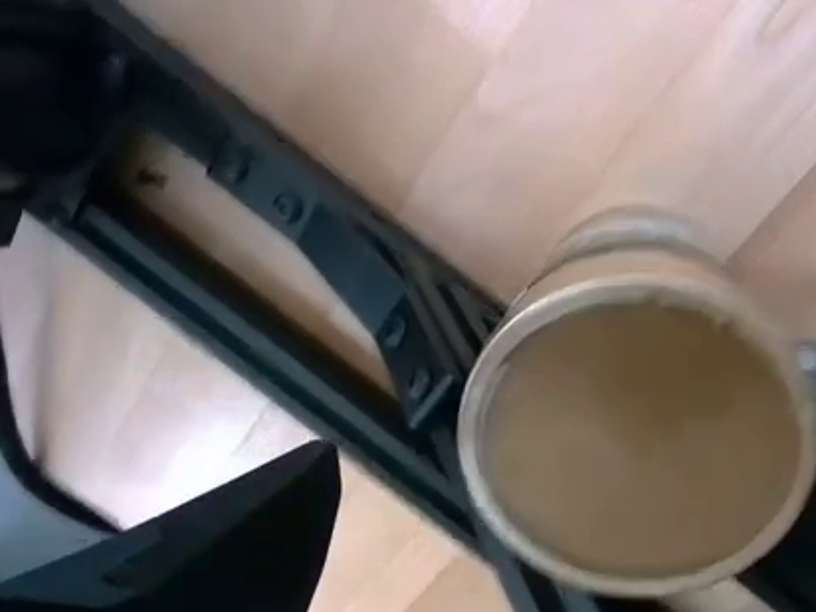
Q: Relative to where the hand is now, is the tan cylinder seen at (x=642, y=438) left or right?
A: right
